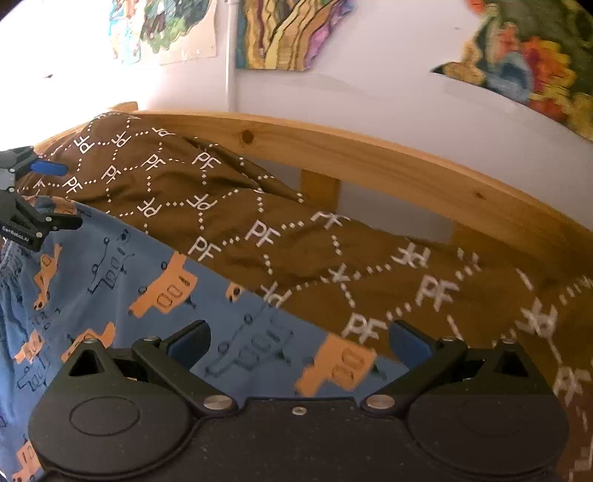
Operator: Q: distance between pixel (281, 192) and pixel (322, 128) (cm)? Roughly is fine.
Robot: Close to 9 cm.
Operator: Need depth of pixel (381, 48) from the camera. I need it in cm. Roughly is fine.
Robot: I'd say 24 cm.
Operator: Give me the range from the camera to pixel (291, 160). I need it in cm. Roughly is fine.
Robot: It's 31 cm away.
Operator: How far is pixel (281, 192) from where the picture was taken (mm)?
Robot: About 329 mm.
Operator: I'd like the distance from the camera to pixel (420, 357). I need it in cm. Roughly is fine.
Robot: I'd estimate 9 cm.
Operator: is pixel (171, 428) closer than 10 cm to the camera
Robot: yes
